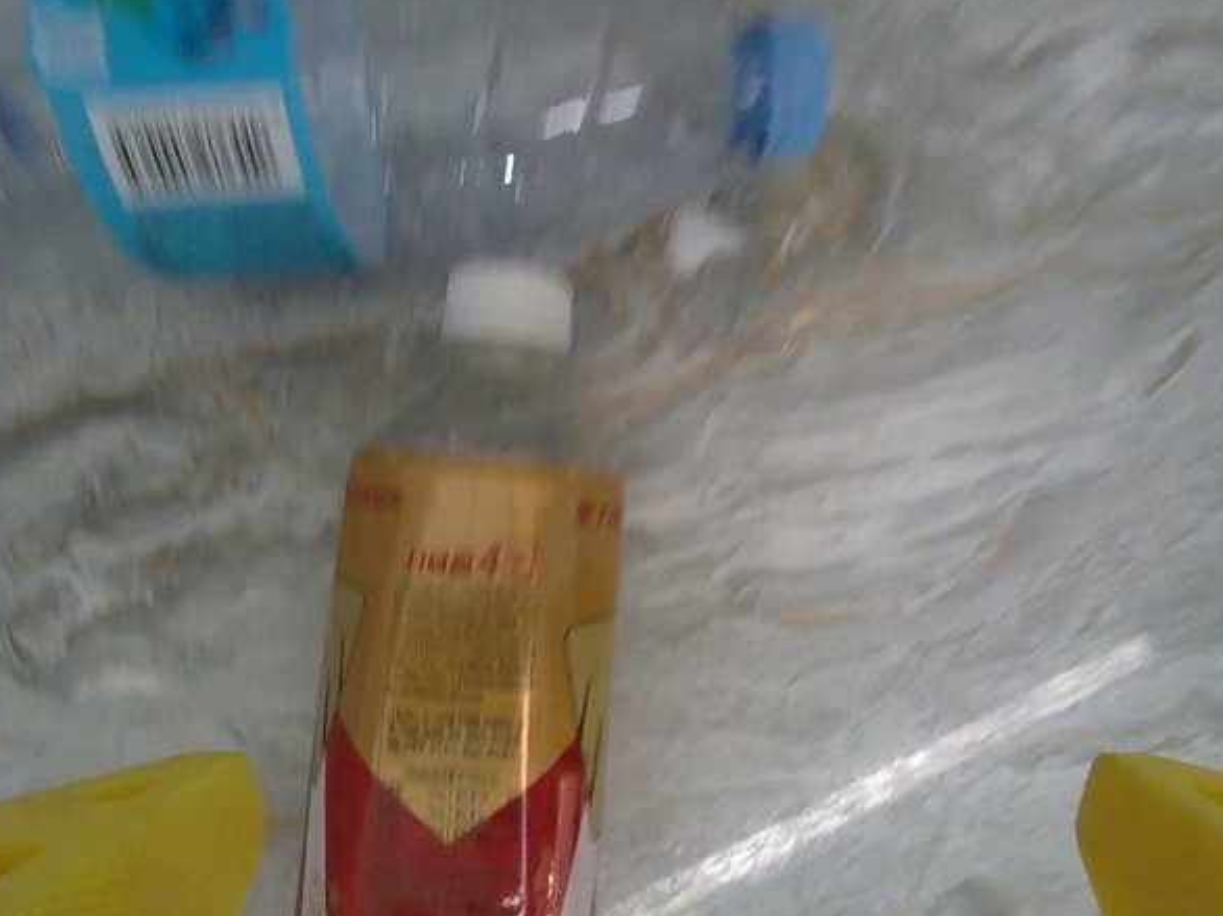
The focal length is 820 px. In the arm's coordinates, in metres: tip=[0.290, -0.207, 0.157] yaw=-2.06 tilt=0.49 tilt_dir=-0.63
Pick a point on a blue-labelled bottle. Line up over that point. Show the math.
Blue-labelled bottle: pixel (230, 136)
Spot straight below the gripper: (631, 632)
Gap right in the picture ≈ -0.082 m
Gap up in the picture ≈ 0.108 m
Picture right, in the arm's axes = (cos(yaw), sin(yaw)) = (cos(-2.06), sin(-2.06)) = (-0.470, -0.883)
Picture up, in the arm's axes = (-sin(yaw), cos(yaw)) = (0.883, -0.470)
Move = gap right · picture right + gap up · picture up = -0.082 · (-0.470, -0.883) + 0.108 · (0.883, -0.470) = (0.134, 0.022) m
New position = tip + move = (0.290, -0.207) + (0.134, 0.022) = (0.424, -0.185) m
Distance to move = √(0.134² + 0.022²) = 0.136 m
Lined up before the move (within 0.02 m)? 0.136 ≥ 0.02, so no
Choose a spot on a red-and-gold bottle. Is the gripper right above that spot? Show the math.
Red-and-gold bottle: pixel (470, 720)
Spot straight below the gripper: (631, 632)
Gap right in the picture ≈ -0.034 m
Gap up in the picture ≈ -0.009 m
Picture right, in the arm's axes = (cos(yaw), sin(yaw)) = (cos(-2.06), sin(-2.06)) = (-0.470, -0.883)
Picture up, in the arm's axes = (-sin(yaw), cos(yaw)) = (0.883, -0.470)
Move = gap right · picture right + gap up · picture up = -0.034 · (-0.470, -0.883) + (-0.009) · (0.883, -0.470) = (0.008, 0.034) m
New position = tip + move = (0.290, -0.207) + (0.008, 0.034) = (0.298, -0.173) m
Distance to move = √(0.008² + 0.034²) = 0.035 m
Lined up (within 0.02 m)? 0.035 ≥ 0.02, so no
